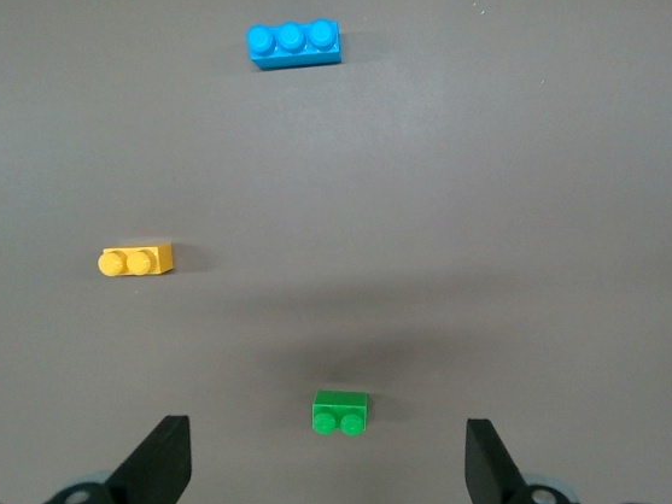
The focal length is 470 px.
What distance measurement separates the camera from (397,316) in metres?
0.56

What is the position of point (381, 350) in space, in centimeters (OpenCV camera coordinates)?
(5.6, 12.0, 56.8)

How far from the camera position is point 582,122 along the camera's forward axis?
513 mm

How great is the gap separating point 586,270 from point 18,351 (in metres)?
0.70

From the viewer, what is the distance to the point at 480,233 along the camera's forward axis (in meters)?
0.54

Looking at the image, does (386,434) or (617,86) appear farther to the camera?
(386,434)

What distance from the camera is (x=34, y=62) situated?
21.46 inches

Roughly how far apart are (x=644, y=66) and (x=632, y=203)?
0.15 m

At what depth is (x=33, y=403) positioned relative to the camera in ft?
2.00

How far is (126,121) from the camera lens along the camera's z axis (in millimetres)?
548

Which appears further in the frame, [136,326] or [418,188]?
[136,326]

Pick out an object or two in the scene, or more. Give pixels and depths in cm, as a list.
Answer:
- green two-stud brick (340,411): 53.7 cm
- yellow block (136,261): 51.8 cm
- blue three-stud brick (294,44): 47.1 cm

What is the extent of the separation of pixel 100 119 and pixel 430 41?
386 millimetres

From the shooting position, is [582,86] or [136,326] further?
[136,326]

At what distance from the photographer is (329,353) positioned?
573 mm

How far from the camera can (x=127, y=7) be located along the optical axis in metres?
0.53

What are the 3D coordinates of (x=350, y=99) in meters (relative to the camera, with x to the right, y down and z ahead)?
(0.017, -0.172, 0.527)

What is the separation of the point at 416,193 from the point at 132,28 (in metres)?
0.37
